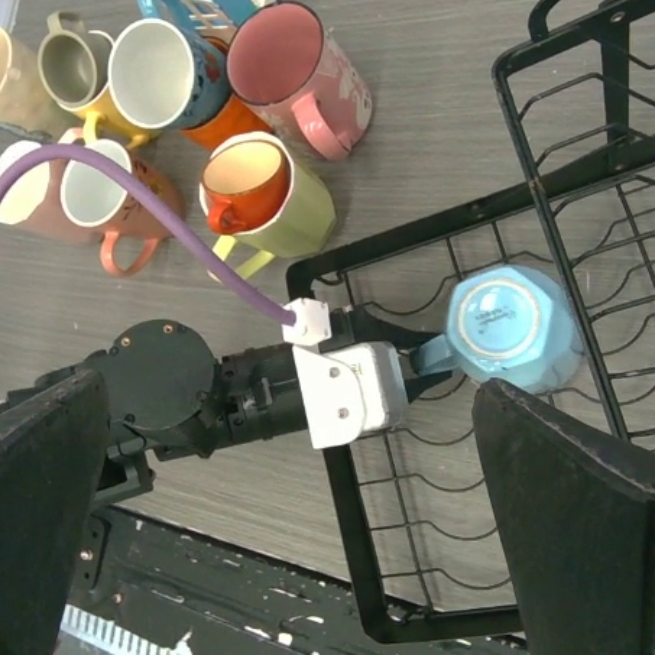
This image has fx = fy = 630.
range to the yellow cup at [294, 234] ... 49.8 centimetres
